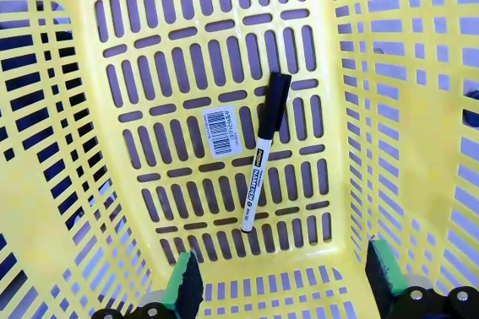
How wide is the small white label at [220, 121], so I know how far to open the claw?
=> Around 2.4 cm
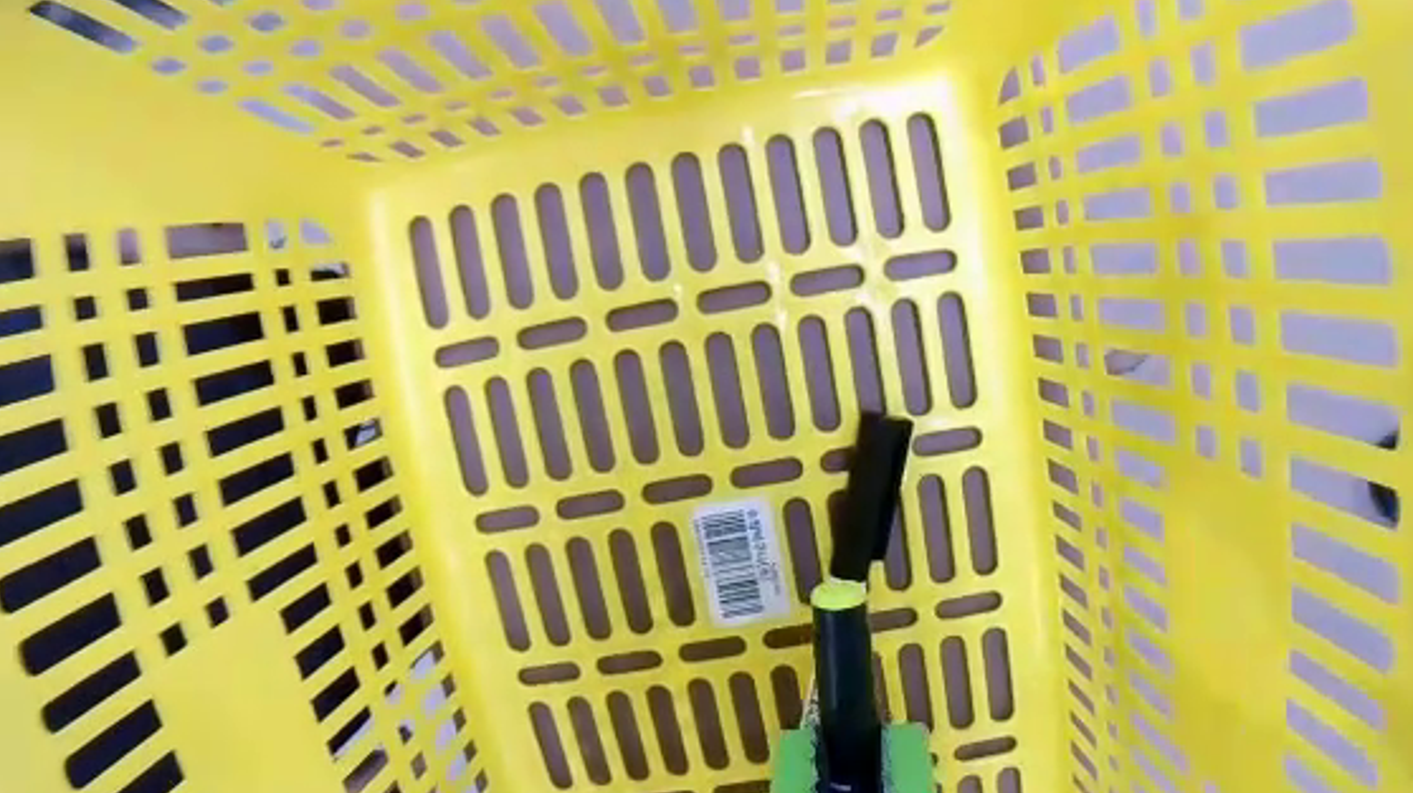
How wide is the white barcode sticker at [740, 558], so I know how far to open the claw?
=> Around 2.4 cm
